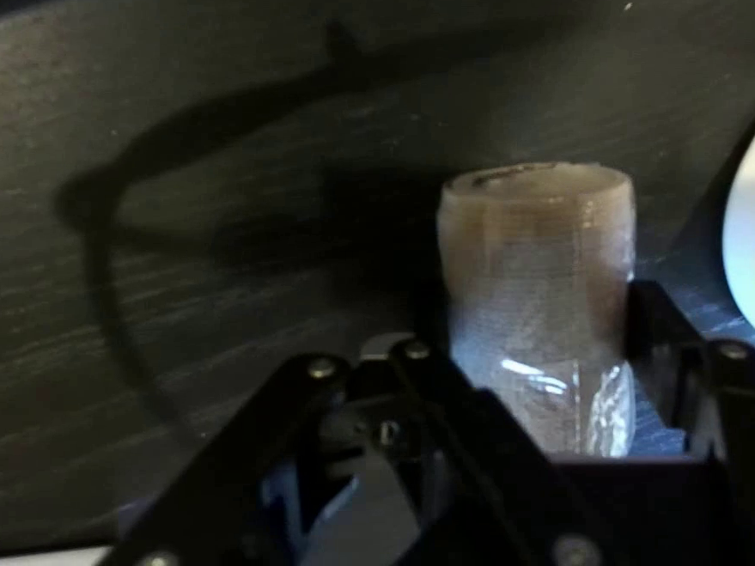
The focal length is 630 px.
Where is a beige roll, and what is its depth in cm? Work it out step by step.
Location: (537, 219)
Edges: (450, 309), (624, 309)
Size in the image = 624 - 450 = 174 px
Actual size ≈ 4.4 cm
Depth = focal length × actual size / size in the image = 630 × 4.4 / 174 = 15.9 cm
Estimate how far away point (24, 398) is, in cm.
15.4
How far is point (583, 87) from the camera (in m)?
0.189
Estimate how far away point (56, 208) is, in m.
0.147
